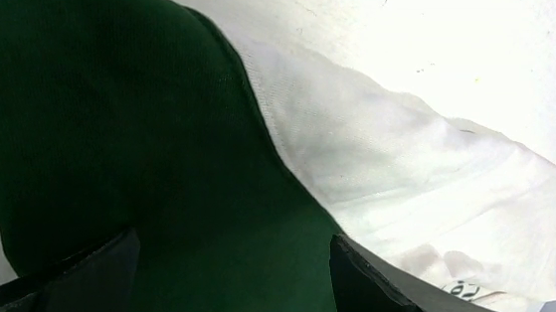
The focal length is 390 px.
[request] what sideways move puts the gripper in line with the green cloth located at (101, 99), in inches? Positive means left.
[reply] 1.6
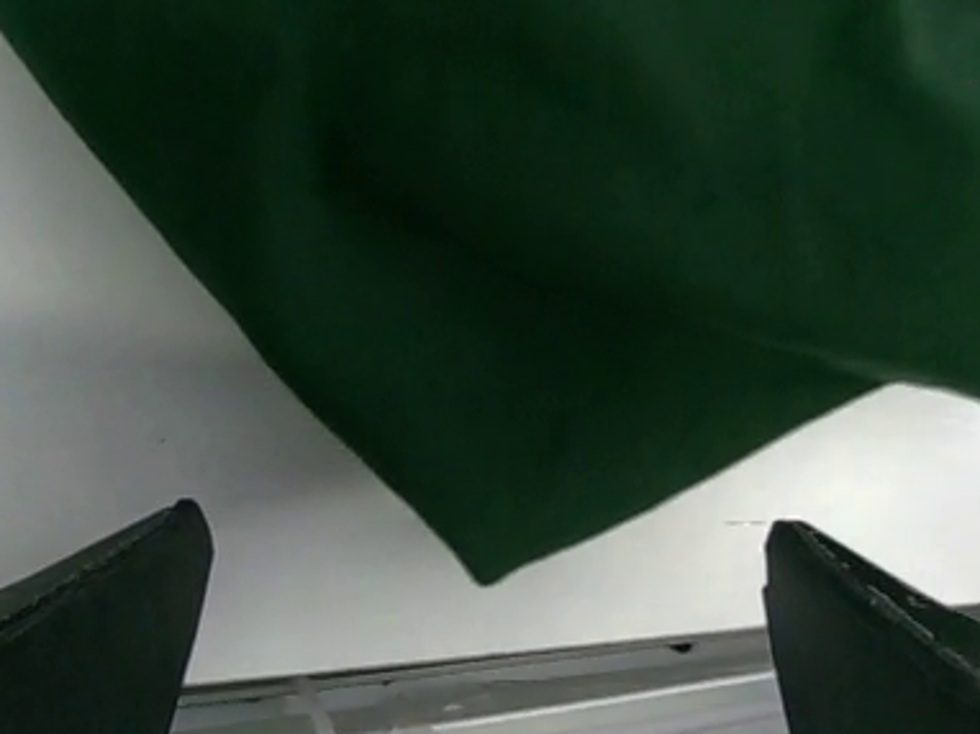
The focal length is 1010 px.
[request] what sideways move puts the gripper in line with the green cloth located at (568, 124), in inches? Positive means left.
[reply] -0.5
